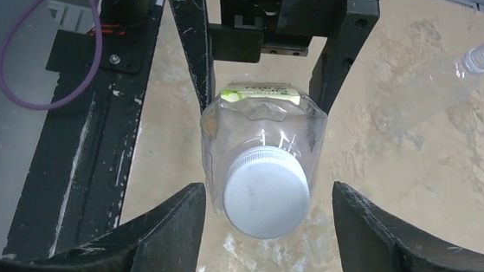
Input: Comparing the labelled bottle at pixel (261, 129) with the tall bottle at pixel (447, 81), which one lies closer to the fingertips of the gripper?
Output: the labelled bottle
Input: in the frame, does the label at pixel (236, 91) sit left or right of the tall bottle at pixel (447, 81)?
Output: left
Input: The label at pixel (236, 91) is the goal; which way does the tall bottle at pixel (447, 81) move relative to the camera: farther or closer?
Output: closer
